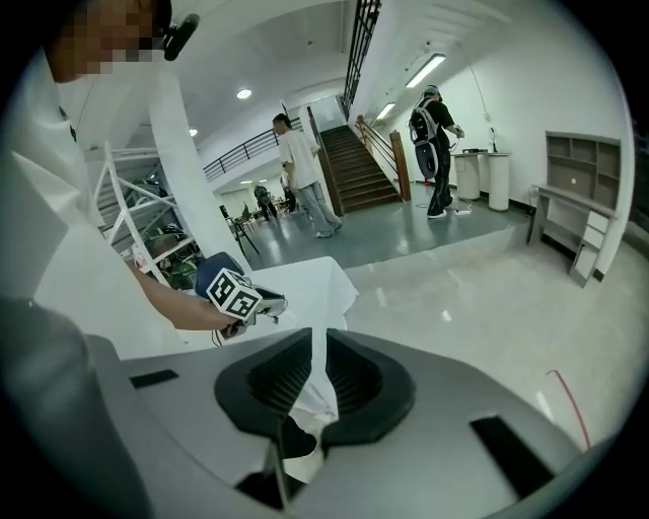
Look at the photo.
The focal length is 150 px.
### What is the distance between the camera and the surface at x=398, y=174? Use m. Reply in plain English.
Roughly 2.545 m.

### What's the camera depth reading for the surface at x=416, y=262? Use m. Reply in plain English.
1.253 m.

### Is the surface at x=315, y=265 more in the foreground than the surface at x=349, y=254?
yes

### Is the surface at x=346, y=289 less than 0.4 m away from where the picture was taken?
no

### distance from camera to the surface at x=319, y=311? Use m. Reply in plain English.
About 0.512 m.

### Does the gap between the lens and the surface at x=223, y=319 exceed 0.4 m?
no

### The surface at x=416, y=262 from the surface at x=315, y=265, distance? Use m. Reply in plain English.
I get 0.980 m.

